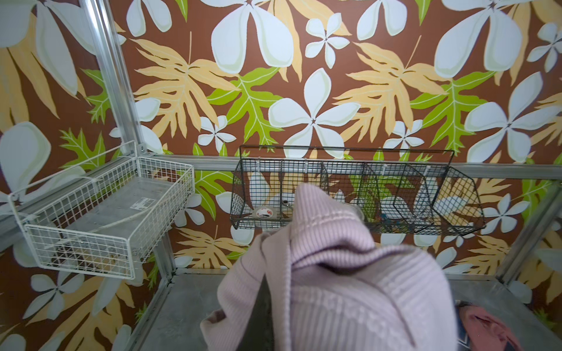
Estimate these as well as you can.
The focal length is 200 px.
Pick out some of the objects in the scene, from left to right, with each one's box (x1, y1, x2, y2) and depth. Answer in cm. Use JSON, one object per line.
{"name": "white wire basket", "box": [8, 142, 195, 279], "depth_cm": 38.0}
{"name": "black wire basket", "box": [231, 145, 485, 235], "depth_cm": 59.7}
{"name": "pink fabric", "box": [459, 306, 523, 351], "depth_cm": 33.8}

